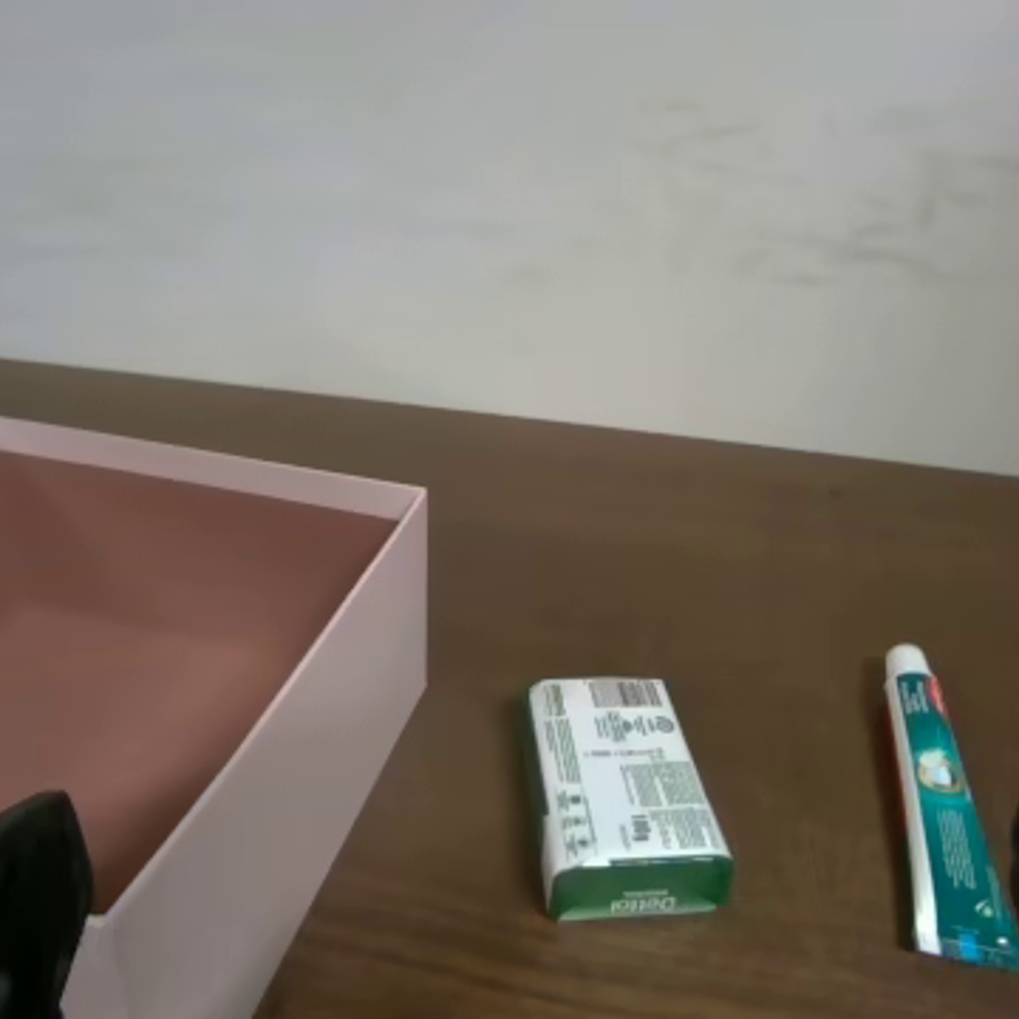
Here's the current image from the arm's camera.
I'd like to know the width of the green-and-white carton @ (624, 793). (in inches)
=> 2.1
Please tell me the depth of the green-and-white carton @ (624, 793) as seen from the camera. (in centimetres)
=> 29.7
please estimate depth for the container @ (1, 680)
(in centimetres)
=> 36.6
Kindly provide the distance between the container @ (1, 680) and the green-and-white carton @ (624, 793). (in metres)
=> 0.253
